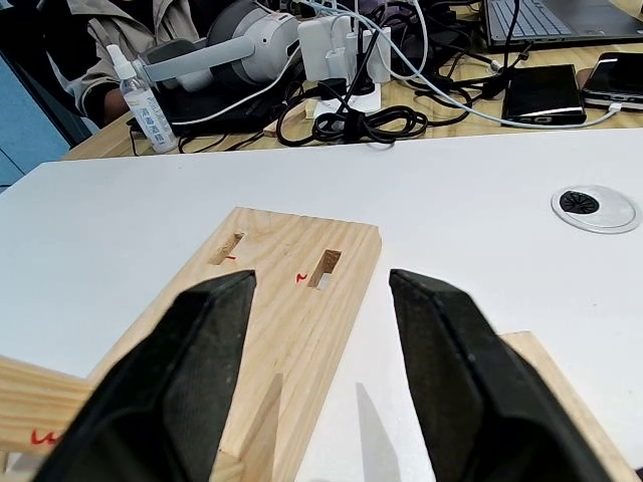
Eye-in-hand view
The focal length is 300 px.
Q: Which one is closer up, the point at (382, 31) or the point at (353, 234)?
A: the point at (353, 234)
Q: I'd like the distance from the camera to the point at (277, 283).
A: roughly 20.9 cm
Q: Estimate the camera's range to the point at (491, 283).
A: roughly 21.2 cm
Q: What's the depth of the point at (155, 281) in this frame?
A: roughly 27.4 cm
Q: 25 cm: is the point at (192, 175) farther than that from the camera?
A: yes
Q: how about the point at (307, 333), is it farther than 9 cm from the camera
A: yes
